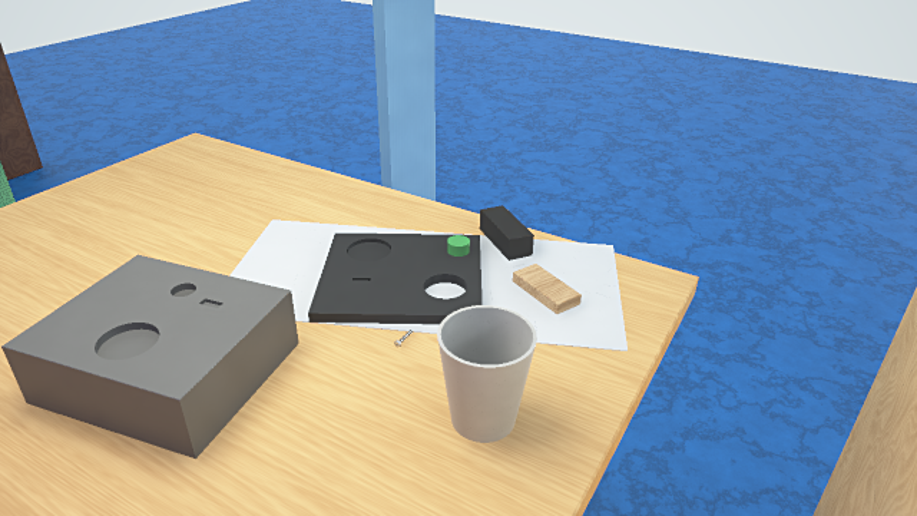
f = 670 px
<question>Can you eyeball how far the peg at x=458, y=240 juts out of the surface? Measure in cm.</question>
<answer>1.4 cm.</answer>
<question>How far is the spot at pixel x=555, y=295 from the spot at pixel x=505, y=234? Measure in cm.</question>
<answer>12.0 cm.</answer>
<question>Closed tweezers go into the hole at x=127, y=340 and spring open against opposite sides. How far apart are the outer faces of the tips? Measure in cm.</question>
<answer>5.2 cm.</answer>
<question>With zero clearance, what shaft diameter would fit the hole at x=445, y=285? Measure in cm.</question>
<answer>5.0 cm.</answer>
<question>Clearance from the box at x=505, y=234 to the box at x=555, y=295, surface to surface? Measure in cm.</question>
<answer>3.6 cm.</answer>
